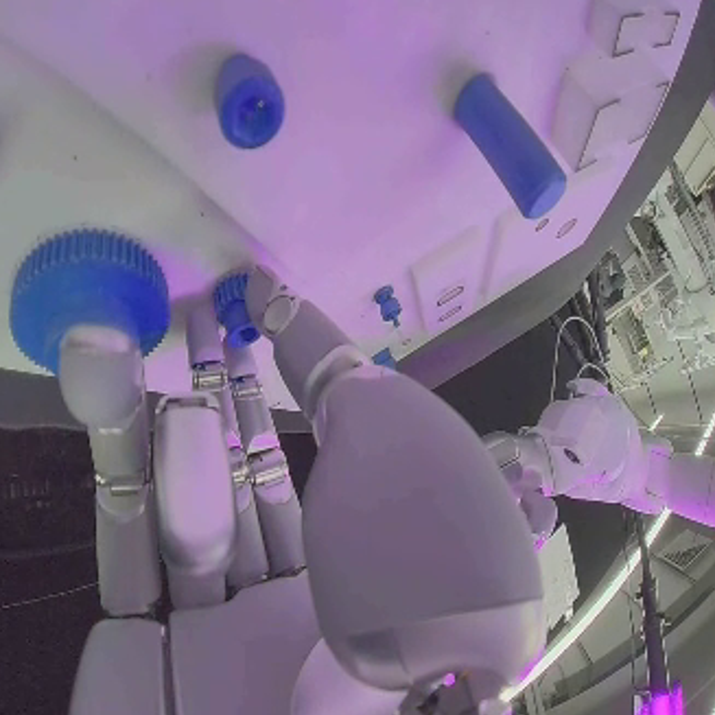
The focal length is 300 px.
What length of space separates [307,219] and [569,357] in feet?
2.952

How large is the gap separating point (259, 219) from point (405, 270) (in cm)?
11.5

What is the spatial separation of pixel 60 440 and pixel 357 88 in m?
0.744

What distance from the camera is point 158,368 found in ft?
0.455

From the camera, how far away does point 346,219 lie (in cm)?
11.0

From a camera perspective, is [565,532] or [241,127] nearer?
[241,127]

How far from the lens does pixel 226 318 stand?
119 mm

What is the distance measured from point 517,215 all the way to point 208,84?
189mm

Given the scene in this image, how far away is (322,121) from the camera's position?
72mm

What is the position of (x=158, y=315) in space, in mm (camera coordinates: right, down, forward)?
(-74, -14, 95)

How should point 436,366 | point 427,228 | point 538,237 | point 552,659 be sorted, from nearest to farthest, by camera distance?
point 427,228 → point 538,237 → point 436,366 → point 552,659

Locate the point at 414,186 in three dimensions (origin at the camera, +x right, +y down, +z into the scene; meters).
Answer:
(0.023, -0.054, 0.111)

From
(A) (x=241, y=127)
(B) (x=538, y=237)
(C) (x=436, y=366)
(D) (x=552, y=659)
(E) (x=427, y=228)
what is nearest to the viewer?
(A) (x=241, y=127)

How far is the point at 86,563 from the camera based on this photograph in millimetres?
391

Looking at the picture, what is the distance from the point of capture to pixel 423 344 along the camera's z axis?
1.109 feet

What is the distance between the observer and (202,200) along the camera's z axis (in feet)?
0.271

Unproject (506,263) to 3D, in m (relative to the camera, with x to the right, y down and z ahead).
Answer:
(0.128, -0.066, 0.236)

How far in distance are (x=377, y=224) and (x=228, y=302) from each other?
0.068 m

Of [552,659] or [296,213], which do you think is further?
[552,659]

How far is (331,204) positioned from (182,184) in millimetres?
50

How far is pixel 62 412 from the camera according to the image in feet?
0.380

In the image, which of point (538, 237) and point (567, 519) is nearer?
point (538, 237)

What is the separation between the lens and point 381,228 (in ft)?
0.410
